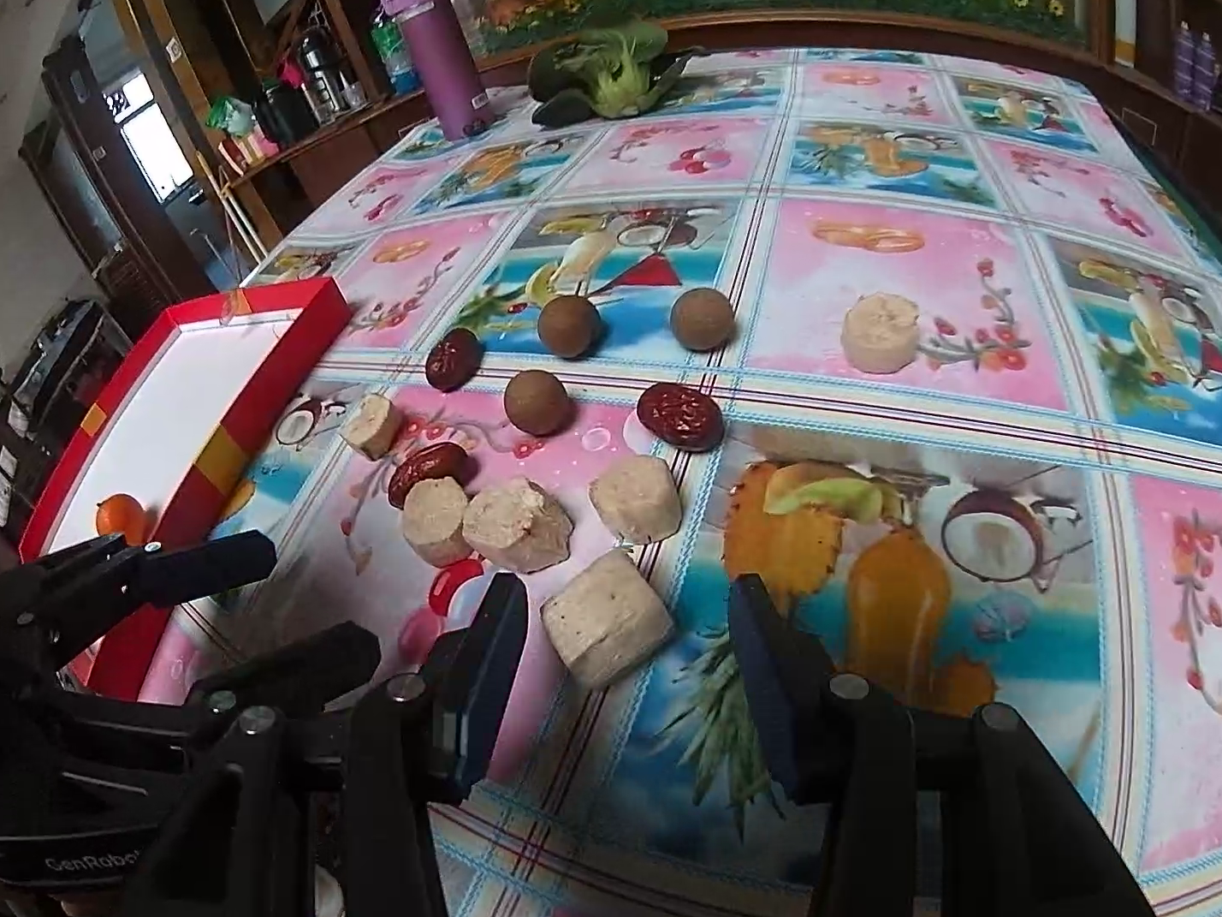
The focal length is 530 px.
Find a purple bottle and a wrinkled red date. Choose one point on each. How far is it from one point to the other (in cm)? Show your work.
Purple bottle: at (436, 56), depth ≈ 41.5 cm
Wrinkled red date: at (683, 416), depth ≈ 15.5 cm
Difference across the image ≈ 45.9 cm
Depth difference = 41.5 - 15.5 = 26.0 cm
Straight-line distance = √(difference across the image² + depth difference²) = √(45.9² + 26.0²) = 52.8 cm
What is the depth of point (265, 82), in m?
1.33
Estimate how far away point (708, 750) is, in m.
0.11
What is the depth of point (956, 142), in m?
0.27
